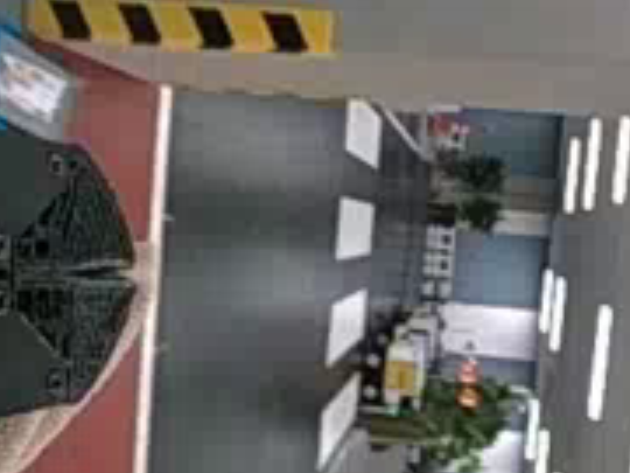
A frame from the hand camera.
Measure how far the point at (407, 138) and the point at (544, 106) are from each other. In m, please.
8.31 m

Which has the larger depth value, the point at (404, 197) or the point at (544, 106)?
The point at (404, 197)

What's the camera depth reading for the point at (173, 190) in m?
3.07 m

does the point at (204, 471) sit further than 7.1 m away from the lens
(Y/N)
N

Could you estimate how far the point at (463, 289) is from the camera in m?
14.15 m

